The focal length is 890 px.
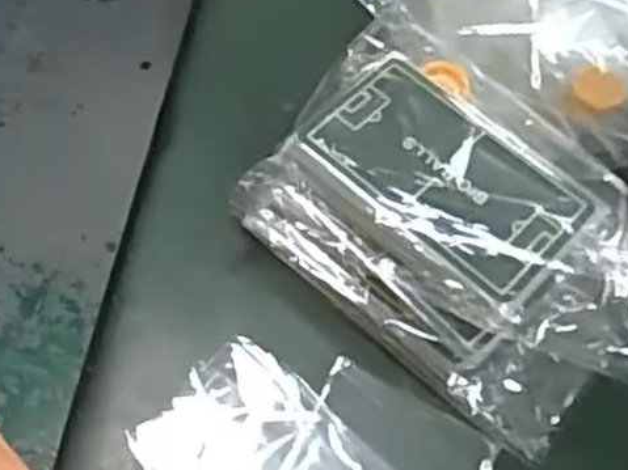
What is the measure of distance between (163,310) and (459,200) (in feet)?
0.345

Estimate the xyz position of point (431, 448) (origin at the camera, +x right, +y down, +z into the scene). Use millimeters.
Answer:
(35, 69, 308)

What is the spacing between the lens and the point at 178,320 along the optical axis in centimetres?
31.1

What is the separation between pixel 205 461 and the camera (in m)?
0.293

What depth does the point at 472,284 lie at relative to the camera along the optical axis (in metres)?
0.301

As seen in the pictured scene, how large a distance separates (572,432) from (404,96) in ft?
0.402

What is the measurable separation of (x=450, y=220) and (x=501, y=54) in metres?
0.109

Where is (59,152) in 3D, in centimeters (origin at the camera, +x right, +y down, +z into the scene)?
(-34.5, -11.3, 117.5)

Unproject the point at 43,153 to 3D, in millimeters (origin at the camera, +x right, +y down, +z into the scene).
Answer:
(-367, -111, 1172)

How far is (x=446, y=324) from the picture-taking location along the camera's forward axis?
305 mm

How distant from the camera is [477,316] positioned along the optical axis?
0.303 metres

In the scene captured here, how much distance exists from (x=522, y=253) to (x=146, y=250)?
0.408ft

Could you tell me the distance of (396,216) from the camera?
0.300 metres

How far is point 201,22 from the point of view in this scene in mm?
384

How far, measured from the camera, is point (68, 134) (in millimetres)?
1200

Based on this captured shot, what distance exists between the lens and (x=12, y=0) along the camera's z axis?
131.3cm

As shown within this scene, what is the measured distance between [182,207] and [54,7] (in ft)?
3.621

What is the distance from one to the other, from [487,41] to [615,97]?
0.176 feet
